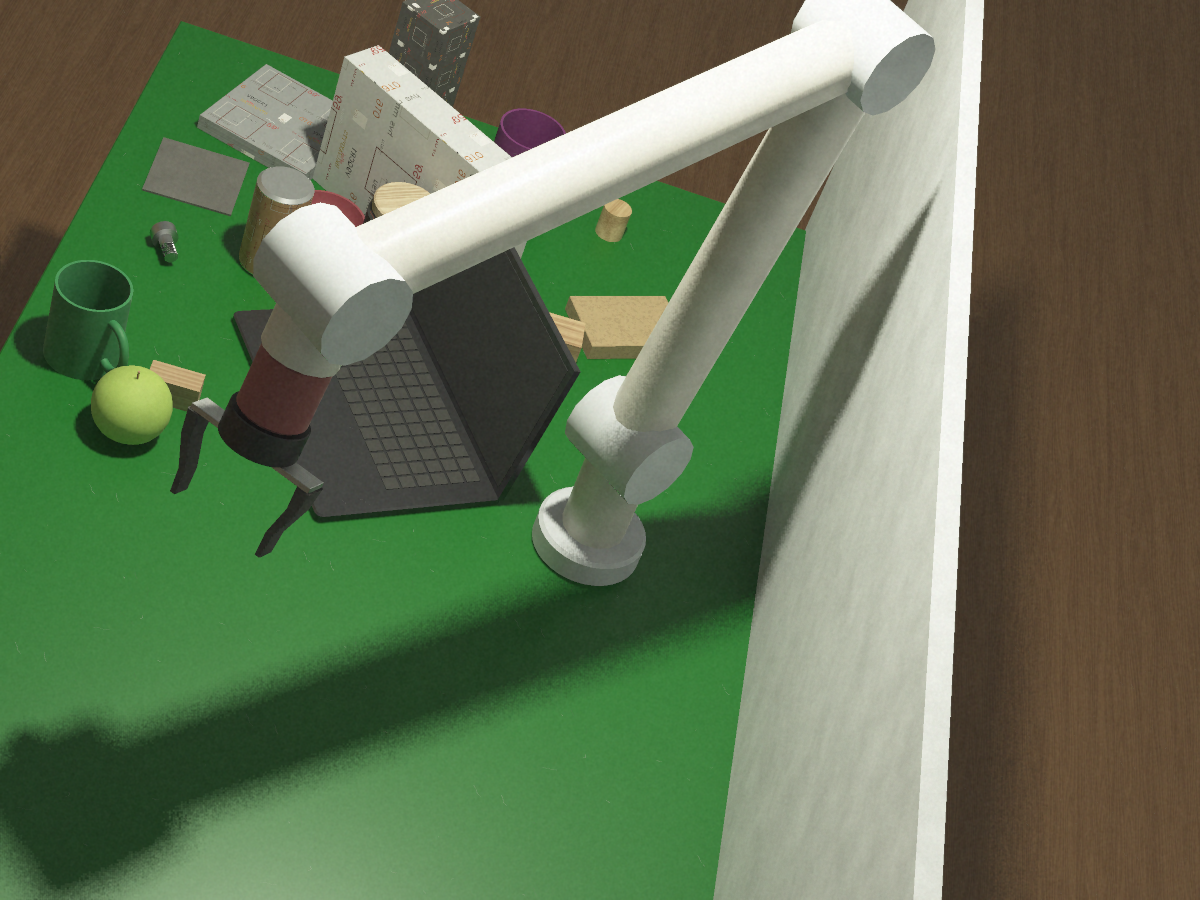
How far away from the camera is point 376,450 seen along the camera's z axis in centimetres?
255.7

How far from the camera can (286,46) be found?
4.287 metres

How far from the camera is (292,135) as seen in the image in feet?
9.500

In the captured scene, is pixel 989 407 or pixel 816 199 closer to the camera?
pixel 989 407

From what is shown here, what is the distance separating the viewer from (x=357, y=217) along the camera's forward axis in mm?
2811

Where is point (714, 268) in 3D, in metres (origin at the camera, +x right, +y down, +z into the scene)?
(0.112, -0.178, 2.304)

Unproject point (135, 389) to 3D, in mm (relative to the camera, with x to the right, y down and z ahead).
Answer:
(-479, -62, 2427)

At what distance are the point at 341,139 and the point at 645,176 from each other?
2.775ft

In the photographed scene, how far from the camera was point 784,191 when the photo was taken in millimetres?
2246

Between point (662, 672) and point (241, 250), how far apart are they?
28.12 inches

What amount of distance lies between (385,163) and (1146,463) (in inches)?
73.45

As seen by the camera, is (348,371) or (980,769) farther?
(980,769)

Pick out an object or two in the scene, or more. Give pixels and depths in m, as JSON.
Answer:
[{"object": "box", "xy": [615, 323], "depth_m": 2.816}, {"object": "mug", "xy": [88, 320], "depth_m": 2.464}]

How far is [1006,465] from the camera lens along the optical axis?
402.8 cm

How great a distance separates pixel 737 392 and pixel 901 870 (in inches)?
48.90

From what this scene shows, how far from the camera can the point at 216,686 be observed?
228.0 centimetres

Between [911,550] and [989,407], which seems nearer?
[911,550]

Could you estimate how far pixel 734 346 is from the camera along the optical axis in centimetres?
288.7
